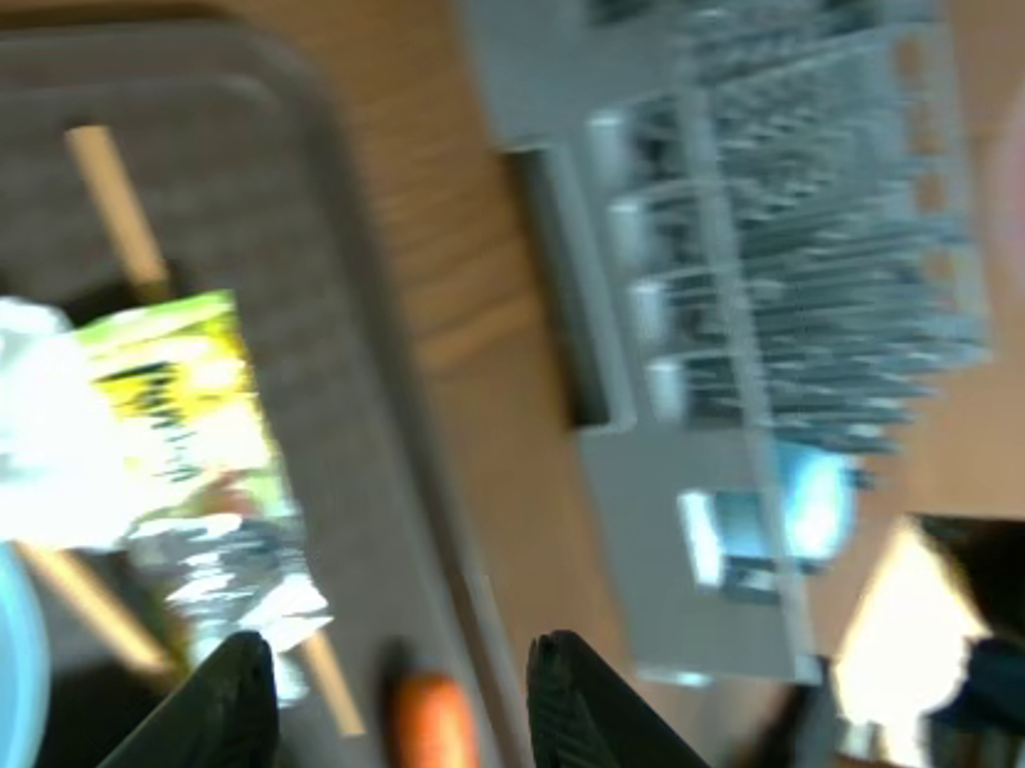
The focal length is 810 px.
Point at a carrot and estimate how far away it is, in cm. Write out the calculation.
Location: (435, 744)
Edges: (397, 761), (475, 748)
Span in pixels = sqrt((475 - 397)^2 + (761 - 748)^2) = 79 px
Real span: about 3.3 cm
Distance from the camera = focal length * real span / span in pixels = 810 * 3.3 / 79 = 33.8 cm
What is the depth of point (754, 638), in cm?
41.2
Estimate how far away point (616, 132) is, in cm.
36.4
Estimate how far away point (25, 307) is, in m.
0.219
